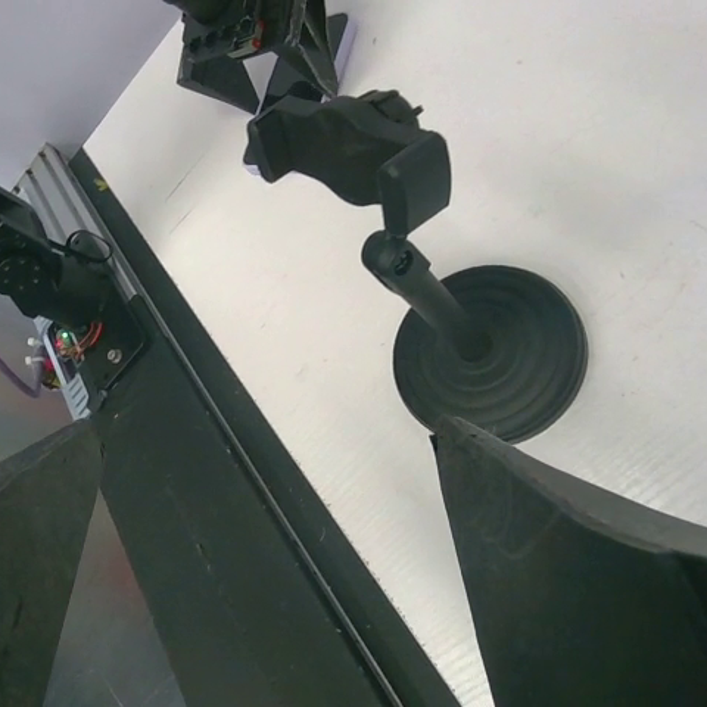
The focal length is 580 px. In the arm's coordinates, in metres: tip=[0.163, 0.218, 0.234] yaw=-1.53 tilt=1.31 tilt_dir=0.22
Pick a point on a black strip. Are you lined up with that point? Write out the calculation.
Black strip: at (379, 625)
Spot straight below the gripper: (494, 510)
Error right in the picture ≈ -0.077 m
Error up in the picture ≈ -0.062 m
Picture right, in the arm's axes = (cos(yaw), sin(yaw)) = (cos(-1.53), sin(-1.53)) = (0.041, -0.999)
Picture up, in the arm's axes = (-sin(yaw), cos(yaw)) = (0.999, 0.041)
Move = error right * picture right + error up * picture up = -0.077 * (0.041, -0.999) + (-0.062) * (0.999, 0.041) = (-0.065, 0.074) m
Goal = tip + move = (0.163, 0.218) + (-0.065, 0.074) = (0.098, 0.292) m
Distance to move = sqrt((-0.065)^2 + 0.074^2) = 0.098 m
Lined up (within 0.02 m)? 0.098 >= 0.02, so no
